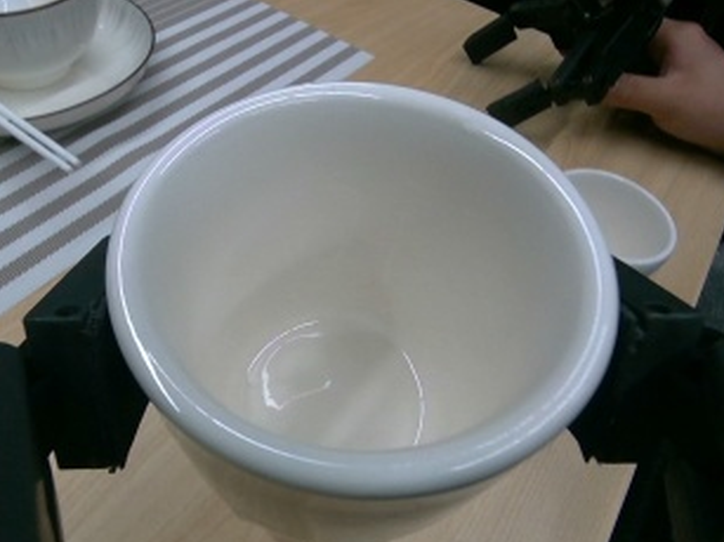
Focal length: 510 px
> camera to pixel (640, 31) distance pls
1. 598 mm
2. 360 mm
2. 360 mm
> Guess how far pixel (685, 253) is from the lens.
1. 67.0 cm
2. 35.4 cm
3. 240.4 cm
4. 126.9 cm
2. 35.4 cm
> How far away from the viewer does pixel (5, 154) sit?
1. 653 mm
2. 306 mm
2. 306 mm
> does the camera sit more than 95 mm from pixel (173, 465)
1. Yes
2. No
1. Yes
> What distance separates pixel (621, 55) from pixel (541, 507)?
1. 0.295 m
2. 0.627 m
1. 0.295 m
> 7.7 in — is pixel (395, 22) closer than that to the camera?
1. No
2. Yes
1. No
